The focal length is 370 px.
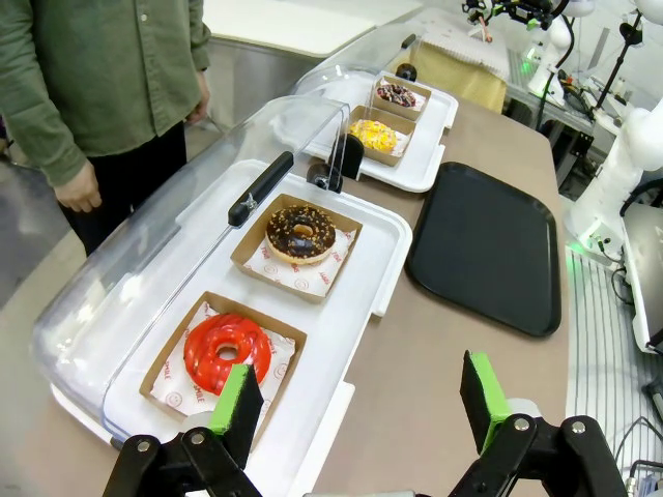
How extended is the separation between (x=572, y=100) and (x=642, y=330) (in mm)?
1349

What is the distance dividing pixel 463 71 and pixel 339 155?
114.2 cm

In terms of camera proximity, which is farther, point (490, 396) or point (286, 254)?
point (286, 254)

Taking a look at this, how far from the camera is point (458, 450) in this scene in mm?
376

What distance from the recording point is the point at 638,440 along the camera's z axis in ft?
1.739

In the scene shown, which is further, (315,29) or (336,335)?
(315,29)

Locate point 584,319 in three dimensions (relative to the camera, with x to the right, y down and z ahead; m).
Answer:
(0.548, 0.115, 0.706)

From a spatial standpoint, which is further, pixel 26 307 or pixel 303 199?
pixel 26 307

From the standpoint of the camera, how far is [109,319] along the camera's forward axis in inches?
15.35

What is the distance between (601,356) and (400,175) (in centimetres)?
57.8

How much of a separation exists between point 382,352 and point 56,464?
1.339 feet

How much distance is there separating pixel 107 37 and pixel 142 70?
9.7 cm

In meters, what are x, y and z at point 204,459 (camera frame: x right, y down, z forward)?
(-0.034, 0.048, 0.081)

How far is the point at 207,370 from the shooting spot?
0.352 metres

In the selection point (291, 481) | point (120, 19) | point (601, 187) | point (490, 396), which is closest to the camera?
point (490, 396)

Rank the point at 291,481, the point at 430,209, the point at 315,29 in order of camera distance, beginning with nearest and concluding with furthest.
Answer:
the point at 291,481 < the point at 430,209 < the point at 315,29

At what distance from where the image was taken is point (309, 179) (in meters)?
0.560

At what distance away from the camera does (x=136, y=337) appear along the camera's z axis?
0.392 metres

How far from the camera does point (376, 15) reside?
151.2 cm

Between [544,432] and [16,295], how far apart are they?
6.446 feet

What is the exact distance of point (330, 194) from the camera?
567 millimetres

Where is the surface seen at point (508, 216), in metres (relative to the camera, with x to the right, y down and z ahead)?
(0.317, -0.096, 0.650)

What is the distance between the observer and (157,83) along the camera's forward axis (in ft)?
1.764
